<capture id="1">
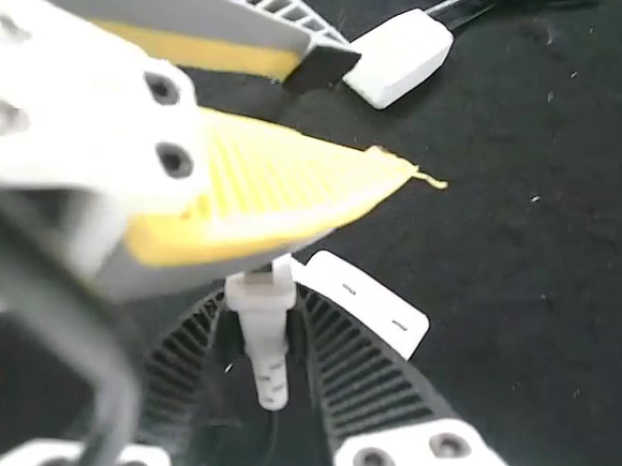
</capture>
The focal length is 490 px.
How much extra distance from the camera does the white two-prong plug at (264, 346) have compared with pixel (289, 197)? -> 4.7cm.
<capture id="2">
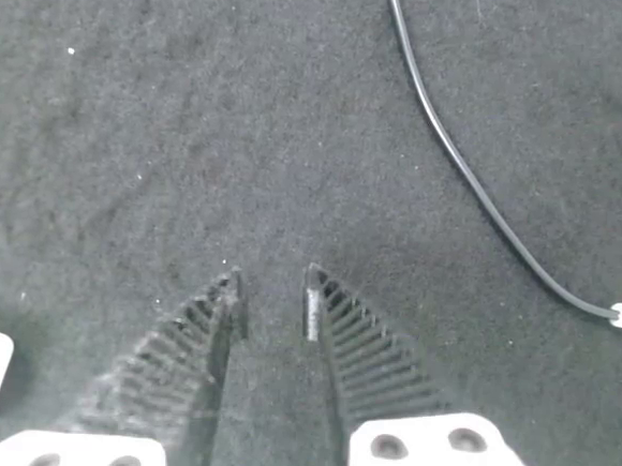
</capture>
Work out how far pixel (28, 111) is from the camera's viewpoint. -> 15.1cm.
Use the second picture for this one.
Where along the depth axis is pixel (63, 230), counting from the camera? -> 15.1cm.
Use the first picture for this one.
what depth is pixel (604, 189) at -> 22.5cm.
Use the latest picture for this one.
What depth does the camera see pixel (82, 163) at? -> 15.1cm.
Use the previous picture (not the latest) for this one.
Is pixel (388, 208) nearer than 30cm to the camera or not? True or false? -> True.
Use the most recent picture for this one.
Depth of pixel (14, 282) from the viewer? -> 15.0cm.
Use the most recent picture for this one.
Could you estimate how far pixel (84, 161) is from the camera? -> 15.1cm.
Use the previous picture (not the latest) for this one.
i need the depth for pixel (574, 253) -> 21.2cm.
